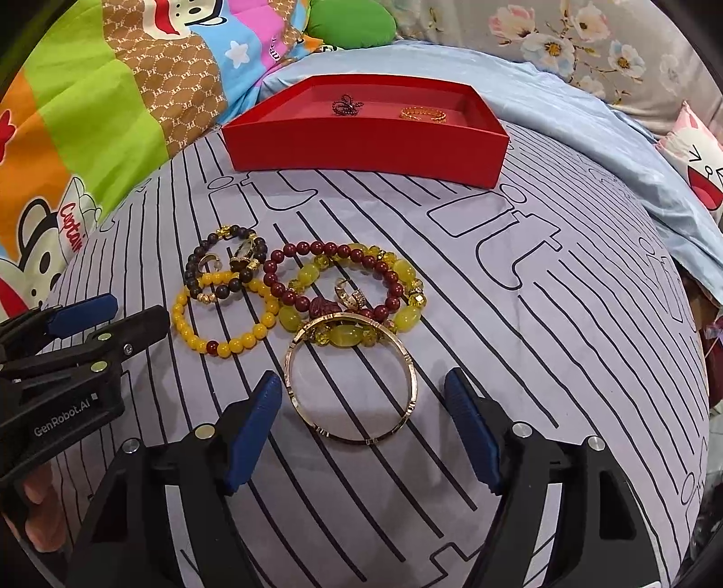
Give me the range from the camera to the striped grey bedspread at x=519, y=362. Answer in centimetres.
12.3 centimetres.
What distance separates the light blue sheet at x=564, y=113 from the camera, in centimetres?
32.3 centimetres.
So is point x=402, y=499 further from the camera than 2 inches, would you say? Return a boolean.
True
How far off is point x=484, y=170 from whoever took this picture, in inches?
7.3 inches.
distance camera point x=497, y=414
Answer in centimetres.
8.1 centimetres.
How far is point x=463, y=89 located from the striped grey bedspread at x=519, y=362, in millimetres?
382 millimetres.
